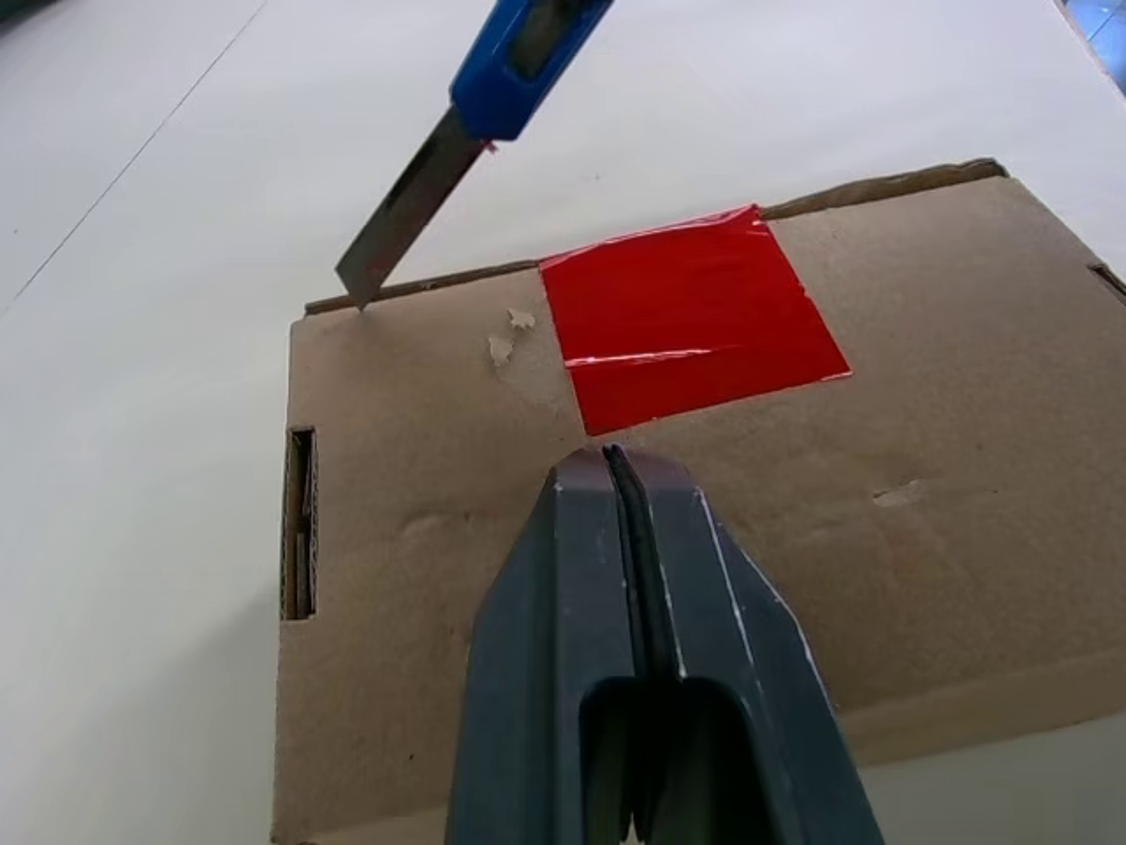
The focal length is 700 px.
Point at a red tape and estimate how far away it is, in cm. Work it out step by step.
Pixel: (690, 317)
Edge pixels: (562, 348), (804, 288)
Apparent size = √((804 - 562)² + (348 - 288)²) = 249 px
True size ≈ 4.5 cm
Depth = focal length × true size / apparent size = 700 × 4.5 / 249 = 12.7 cm
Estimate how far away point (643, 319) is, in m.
0.13
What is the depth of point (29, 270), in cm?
27.6
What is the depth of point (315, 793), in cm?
8.3
